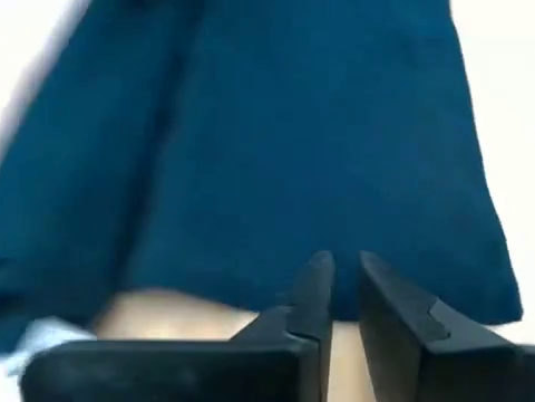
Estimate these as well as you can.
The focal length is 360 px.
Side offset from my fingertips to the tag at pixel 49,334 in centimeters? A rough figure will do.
11 cm to the left.
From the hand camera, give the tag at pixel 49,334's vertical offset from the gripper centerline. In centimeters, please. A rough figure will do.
3 cm down.
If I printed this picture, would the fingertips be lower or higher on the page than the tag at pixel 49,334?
Higher.
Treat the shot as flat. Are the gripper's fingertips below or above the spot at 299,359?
Above.
